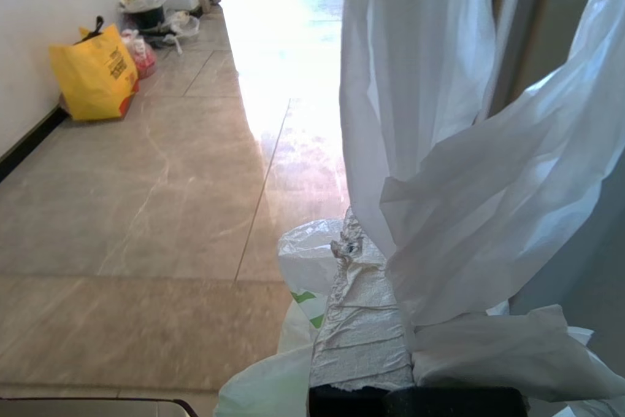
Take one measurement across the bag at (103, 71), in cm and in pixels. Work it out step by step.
Real span ≈ 26.1 cm
Opposite edges: (60, 87), (132, 61)
Span in pixels = √((132 - 60)² + (87 - 61)²) = 77 px
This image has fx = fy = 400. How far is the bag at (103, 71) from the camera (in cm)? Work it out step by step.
Depth = focal length × real span / span in pixels = 400 × 26.1 / 77 = 135.6 cm
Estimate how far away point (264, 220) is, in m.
1.06
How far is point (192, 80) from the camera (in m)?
1.60
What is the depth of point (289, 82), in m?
1.59
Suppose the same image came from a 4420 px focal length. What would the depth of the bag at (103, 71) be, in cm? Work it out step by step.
Depth = focal length × real span / span in pixels = 4420 × 26.1 / 77 = 1498.2 cm
